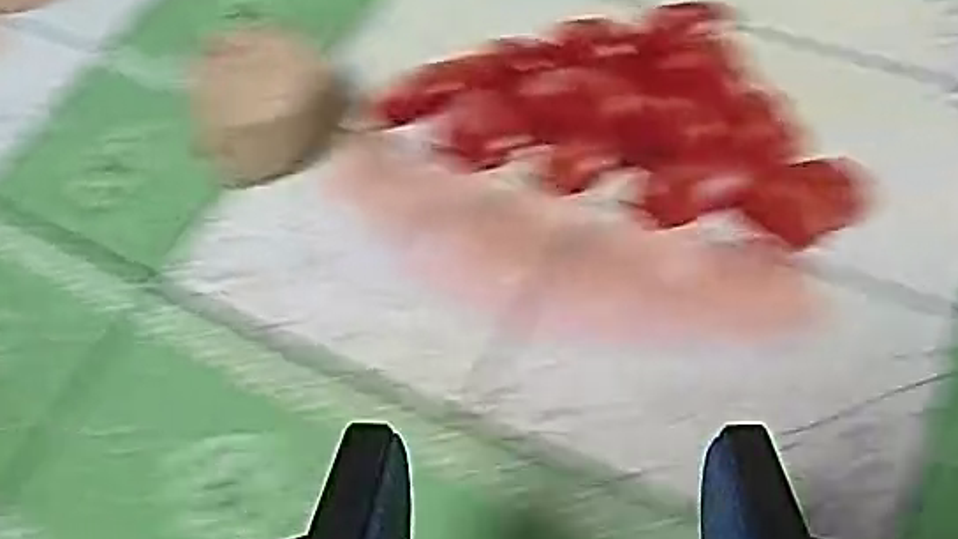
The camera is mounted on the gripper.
- To get the pale fruit seen at column 270, row 108 out of the picture by the longest sideways route, do I slide it right or left?
- right
- If this photo were flipped top-to-bottom, on which side would the pale fruit seen at column 270, row 108 appear, left or right?
- left
